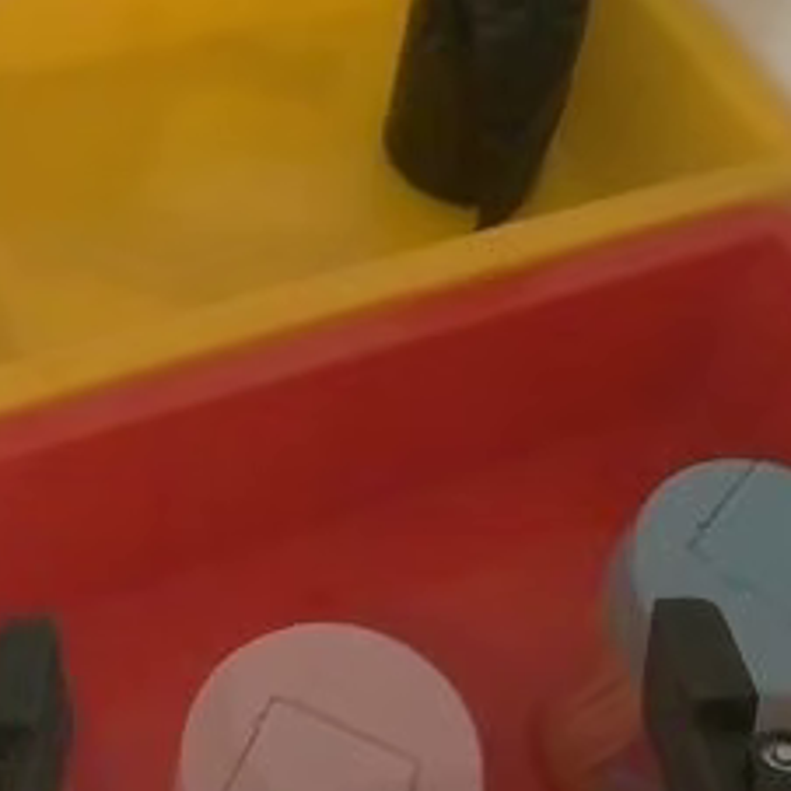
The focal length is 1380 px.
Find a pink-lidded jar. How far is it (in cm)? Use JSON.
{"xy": [327, 782], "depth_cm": 21.7}
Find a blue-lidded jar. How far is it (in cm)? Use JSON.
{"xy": [747, 582], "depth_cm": 24.6}
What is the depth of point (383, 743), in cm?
22.2
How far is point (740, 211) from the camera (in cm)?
32.6
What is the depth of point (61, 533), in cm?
29.1
